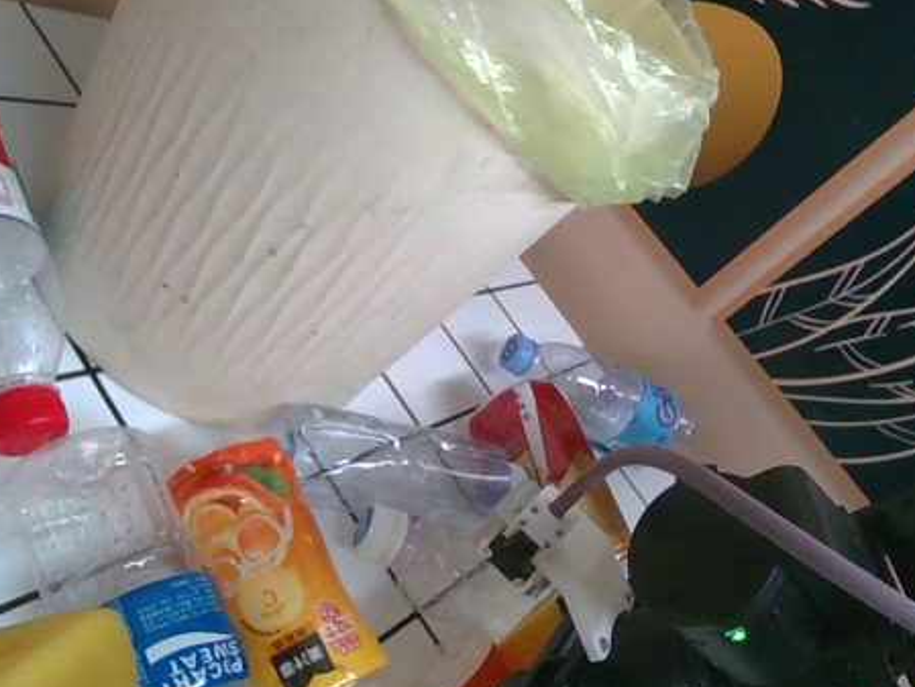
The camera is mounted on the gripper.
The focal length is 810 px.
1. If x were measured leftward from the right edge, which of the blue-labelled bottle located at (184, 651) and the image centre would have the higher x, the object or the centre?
The object.
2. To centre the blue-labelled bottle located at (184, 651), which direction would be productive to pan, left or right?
Left.
